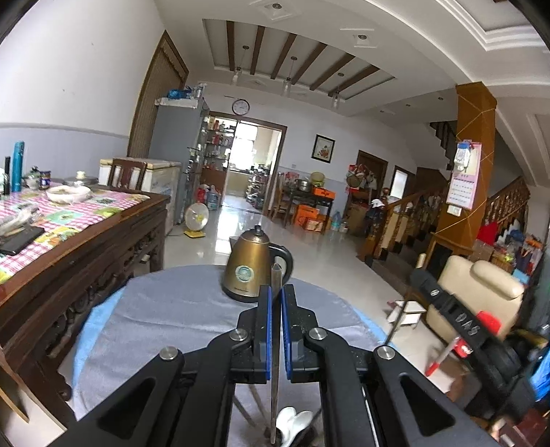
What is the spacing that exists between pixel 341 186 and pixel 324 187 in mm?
432

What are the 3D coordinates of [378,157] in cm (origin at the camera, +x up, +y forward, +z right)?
(164.9, 493.9, 256.3)

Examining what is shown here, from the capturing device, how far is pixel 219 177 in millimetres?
4516

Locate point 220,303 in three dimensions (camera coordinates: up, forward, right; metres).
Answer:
(-0.235, 0.612, -0.162)

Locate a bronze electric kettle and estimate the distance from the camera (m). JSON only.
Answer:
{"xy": [249, 266], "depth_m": 0.641}

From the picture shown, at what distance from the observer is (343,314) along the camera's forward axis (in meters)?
0.693

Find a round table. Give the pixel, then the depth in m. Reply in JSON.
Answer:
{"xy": [156, 318], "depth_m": 0.468}

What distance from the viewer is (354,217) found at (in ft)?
16.073

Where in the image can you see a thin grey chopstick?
[275, 275]

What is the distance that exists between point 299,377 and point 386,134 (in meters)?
5.904

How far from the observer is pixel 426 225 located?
3.186 meters

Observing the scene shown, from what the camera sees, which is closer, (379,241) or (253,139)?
(379,241)

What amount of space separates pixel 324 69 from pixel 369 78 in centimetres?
69.3

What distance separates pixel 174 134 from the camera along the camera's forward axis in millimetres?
2561

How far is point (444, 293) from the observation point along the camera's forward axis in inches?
4.44

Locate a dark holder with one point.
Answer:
(294,443)

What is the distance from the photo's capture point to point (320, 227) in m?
4.454

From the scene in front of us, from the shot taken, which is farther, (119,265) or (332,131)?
(332,131)

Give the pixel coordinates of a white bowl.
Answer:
[69,193]

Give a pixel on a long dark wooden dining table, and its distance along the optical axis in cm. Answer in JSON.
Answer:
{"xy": [102, 235], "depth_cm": 41.9}

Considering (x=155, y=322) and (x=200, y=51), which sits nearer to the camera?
(x=155, y=322)

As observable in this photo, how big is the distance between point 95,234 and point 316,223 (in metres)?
4.185

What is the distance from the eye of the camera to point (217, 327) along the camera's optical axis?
1.673 ft
